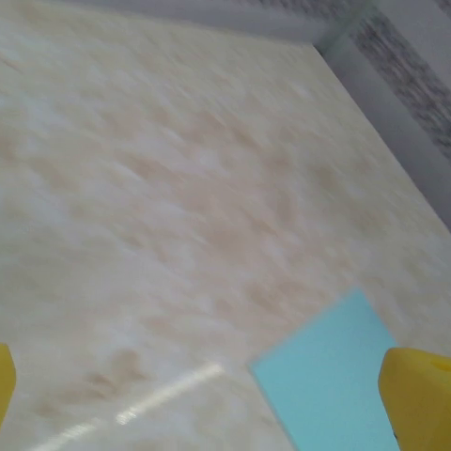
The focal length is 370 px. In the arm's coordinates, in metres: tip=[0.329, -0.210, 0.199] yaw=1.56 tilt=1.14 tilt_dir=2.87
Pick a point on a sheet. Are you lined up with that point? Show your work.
Sheet: pixel (336, 381)
Where the gripper would land if it went straight down: (50, 433)
Offset right in the picture ≈ 0.247 m
Offset up in the picture ≈ 0.058 m
Picture right, in the arm's axes = (cos(yaw), sin(yaw)) = (cos(1.56), sin(1.56)) = (0.011, 1.000)
Picture up, in the arm's axes = (-sin(yaw), cos(yaw)) = (-1.000, 0.011)
Move = offset right * picture right + offset up * picture up = 0.247 * (0.011, 1.000) + 0.058 * (-1.000, 0.011) = (-0.055, 0.248) m
New position = tip + move = (0.329, -0.210) + (-0.055, 0.248) = (0.274, 0.038) m
Distance to move = sqrt((-0.055)^2 + 0.248^2) = 0.254 m
Lined up (within 0.02 m)? 0.254 >= 0.02, so no
